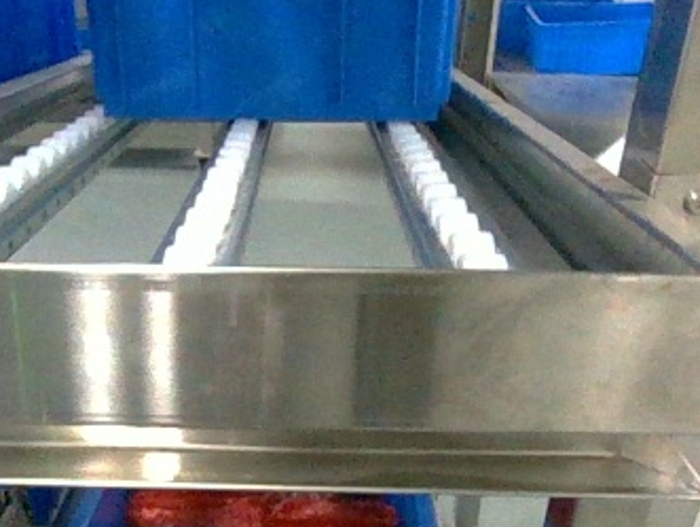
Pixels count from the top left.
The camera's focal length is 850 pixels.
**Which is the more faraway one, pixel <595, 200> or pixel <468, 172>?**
pixel <468, 172>

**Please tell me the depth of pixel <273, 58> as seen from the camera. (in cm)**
77.2

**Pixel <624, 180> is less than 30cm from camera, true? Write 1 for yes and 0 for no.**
0

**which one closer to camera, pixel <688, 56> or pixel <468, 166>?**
pixel <688, 56>

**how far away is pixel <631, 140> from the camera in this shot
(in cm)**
47.2

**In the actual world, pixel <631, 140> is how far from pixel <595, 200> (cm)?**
4.5

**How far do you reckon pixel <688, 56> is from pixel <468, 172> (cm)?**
25.5

